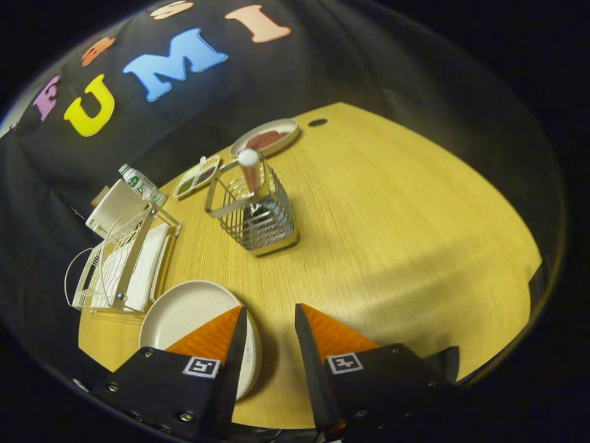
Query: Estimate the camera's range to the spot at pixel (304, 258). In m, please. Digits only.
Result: 0.229
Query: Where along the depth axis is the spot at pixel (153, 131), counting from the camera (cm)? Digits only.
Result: 57.0
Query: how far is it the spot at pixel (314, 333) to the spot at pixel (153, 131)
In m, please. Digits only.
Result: 0.879
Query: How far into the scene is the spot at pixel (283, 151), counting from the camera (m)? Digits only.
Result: 0.456
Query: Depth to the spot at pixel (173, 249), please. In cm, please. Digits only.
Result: 34.8
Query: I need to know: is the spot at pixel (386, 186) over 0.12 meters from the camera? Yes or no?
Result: Yes.
